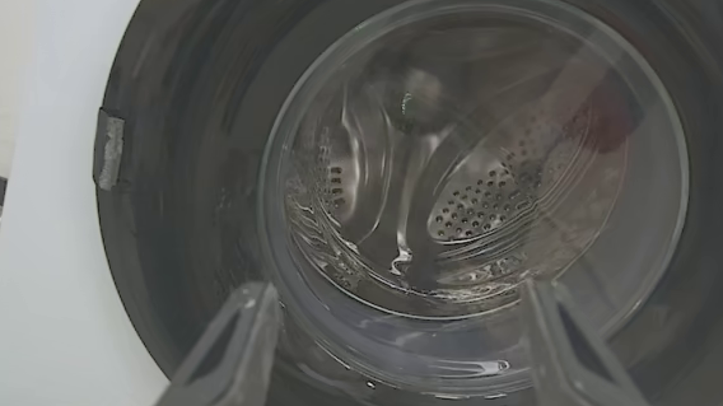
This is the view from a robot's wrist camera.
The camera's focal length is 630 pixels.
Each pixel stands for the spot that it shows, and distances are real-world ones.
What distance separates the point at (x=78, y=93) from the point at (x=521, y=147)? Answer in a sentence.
The Euclidean distance from the point at (x=78, y=93) to the point at (x=521, y=147) measures 306 mm.

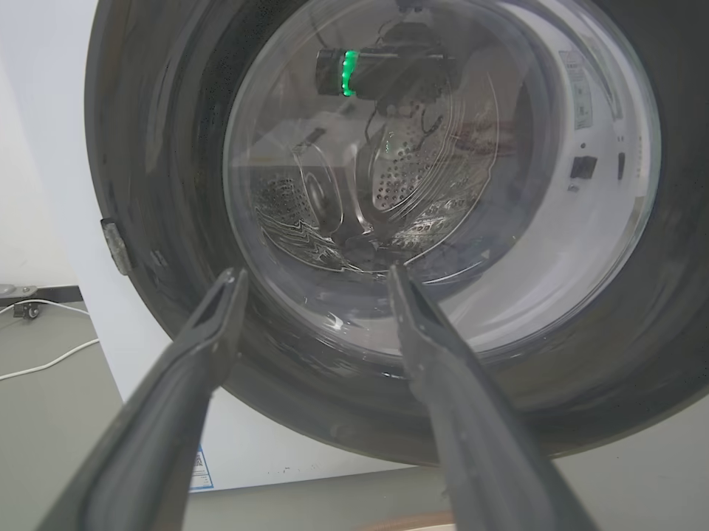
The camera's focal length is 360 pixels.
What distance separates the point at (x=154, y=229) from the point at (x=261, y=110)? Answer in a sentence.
The Euclidean distance from the point at (x=154, y=229) to the point at (x=261, y=110) measures 135 mm.

